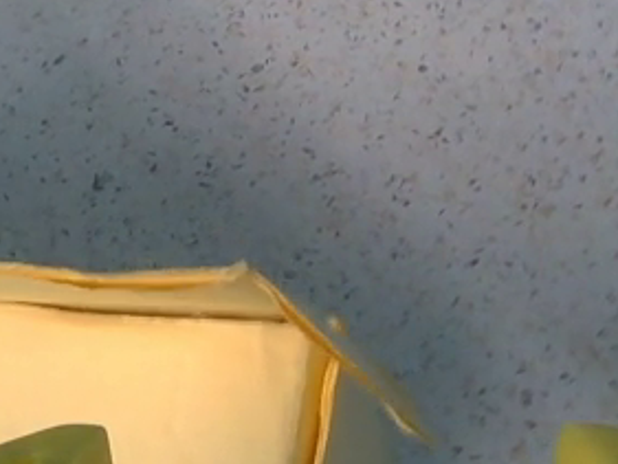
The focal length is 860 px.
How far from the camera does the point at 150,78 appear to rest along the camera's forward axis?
0.334 m

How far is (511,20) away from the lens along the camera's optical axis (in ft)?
1.018

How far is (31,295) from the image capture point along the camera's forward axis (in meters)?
0.158

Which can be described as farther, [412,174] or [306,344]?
[412,174]

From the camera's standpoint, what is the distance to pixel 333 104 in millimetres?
312

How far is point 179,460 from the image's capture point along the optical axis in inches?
5.86

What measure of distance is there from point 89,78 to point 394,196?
0.446 feet

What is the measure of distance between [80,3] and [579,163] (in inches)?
8.45

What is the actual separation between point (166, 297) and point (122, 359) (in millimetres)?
15

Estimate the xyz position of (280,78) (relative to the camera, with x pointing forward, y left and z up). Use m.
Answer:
(0.321, 0.011, 0.058)

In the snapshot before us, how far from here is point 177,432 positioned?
0.493 ft

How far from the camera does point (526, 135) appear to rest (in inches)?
11.44

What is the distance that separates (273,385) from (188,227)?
16.1cm

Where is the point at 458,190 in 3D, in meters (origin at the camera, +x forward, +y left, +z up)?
(0.288, -0.050, 0.014)

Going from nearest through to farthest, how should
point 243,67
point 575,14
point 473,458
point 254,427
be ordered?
point 254,427, point 473,458, point 575,14, point 243,67

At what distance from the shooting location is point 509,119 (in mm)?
294

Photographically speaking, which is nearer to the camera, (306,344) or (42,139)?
(306,344)

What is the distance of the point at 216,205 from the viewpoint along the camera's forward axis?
305mm

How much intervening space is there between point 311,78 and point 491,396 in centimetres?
13.2

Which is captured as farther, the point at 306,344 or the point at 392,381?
the point at 392,381

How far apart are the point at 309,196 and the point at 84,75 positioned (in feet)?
0.367

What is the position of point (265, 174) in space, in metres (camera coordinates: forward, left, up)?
(0.306, 0.016, 0.021)

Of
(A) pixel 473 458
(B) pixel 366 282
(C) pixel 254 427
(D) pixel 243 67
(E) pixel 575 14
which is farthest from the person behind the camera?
(D) pixel 243 67
